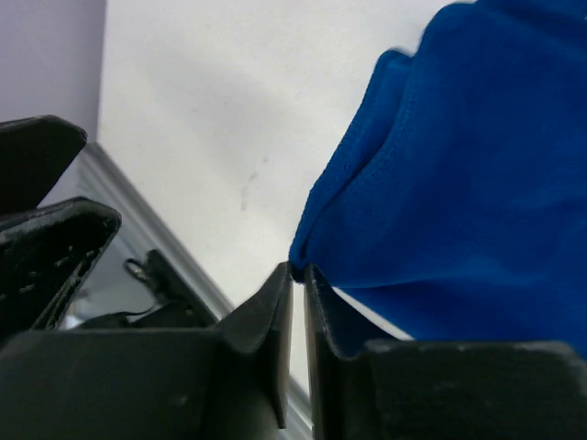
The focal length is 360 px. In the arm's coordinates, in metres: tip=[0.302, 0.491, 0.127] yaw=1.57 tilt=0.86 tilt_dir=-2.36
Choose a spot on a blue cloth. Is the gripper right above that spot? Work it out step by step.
Blue cloth: at (445, 215)
Going straight down, the gripper lands at: (407, 212)
Gap right in the image: about 0.030 m
Gap up in the image: about 0.009 m
Image right, in the arm's axes = (cos(yaw), sin(yaw)) = (cos(1.57), sin(1.57)) = (0.001, 1.000)
Image up, in the arm's axes = (-sin(yaw), cos(yaw)) = (-1.000, 0.001)
Move = gap right * image right + gap up * image up = 0.030 * (0.001, 1.000) + 0.009 * (-1.000, 0.001) = (-0.009, 0.030) m
New position = tip + move = (0.302, 0.491) + (-0.009, 0.030) = (0.293, 0.521) m
Distance to move = sqrt((-0.009)^2 + 0.030^2) = 0.031 m
Lined up (within 0.02 m)? 0.031 >= 0.02, so no
